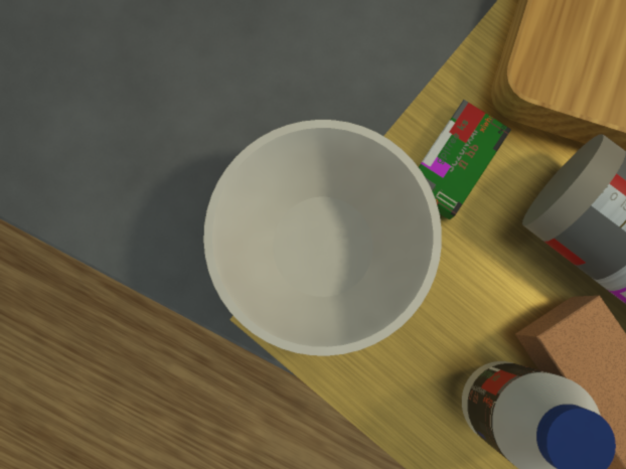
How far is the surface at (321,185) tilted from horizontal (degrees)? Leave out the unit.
45
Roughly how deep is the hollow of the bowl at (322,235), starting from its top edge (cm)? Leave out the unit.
5.8
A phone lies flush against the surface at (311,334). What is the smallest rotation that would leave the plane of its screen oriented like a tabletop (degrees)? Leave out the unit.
69
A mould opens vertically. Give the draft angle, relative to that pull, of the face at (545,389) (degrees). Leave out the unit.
29
